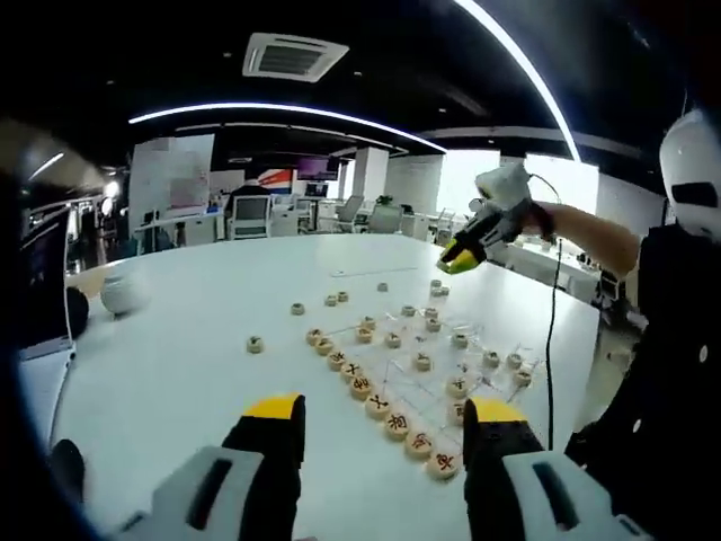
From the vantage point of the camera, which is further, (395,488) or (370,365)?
(370,365)

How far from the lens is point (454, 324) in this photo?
41.9 centimetres

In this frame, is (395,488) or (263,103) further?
(263,103)

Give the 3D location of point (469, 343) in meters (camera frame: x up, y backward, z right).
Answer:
(-0.084, -0.359, 0.148)

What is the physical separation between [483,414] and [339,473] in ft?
0.449

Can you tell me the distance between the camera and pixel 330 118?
3864mm

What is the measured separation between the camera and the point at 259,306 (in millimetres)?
398

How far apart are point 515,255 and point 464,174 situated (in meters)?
3.427

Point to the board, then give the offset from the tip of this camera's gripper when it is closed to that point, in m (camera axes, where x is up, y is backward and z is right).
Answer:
(451,361), offset (-0.048, -0.189, 0.105)

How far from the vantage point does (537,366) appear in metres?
0.301

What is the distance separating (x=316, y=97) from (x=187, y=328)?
4.249 m

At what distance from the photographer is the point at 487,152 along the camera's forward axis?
4029 mm

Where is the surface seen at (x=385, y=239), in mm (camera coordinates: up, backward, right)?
(254, -1153, 39)

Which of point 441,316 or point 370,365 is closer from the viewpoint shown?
point 370,365

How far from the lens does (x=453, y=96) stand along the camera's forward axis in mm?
2534

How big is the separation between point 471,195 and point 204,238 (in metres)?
4.960

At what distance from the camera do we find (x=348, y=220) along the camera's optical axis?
110.95 inches

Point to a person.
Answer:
(665, 327)

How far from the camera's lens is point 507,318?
459 mm
